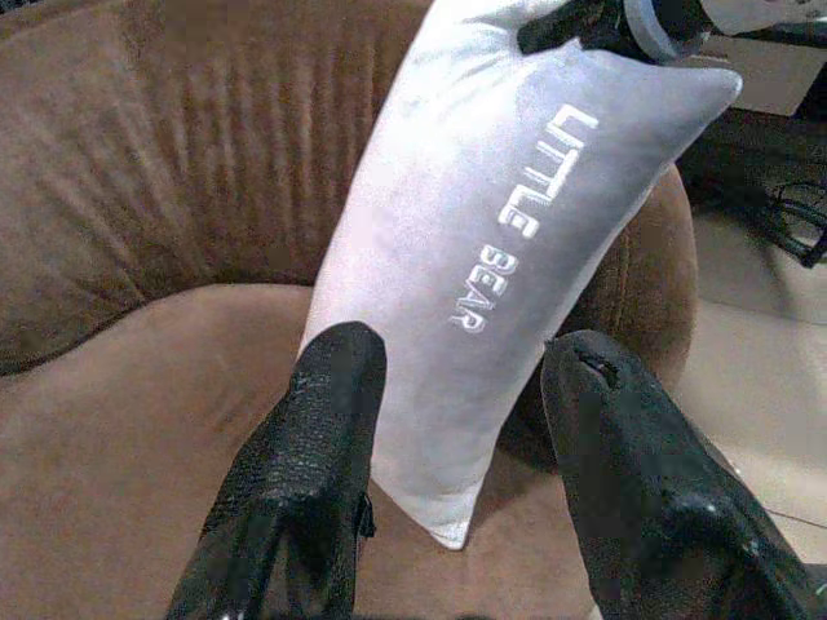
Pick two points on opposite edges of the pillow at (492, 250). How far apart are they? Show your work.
Real size ≈ 21.2 cm
Edges: (359, 169), (575, 301)
Apparent size = √((575 − 359)² + (301 − 169)²) = 253 px
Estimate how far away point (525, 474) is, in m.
0.553
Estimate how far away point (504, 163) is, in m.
0.353
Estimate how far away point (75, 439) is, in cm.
53.5
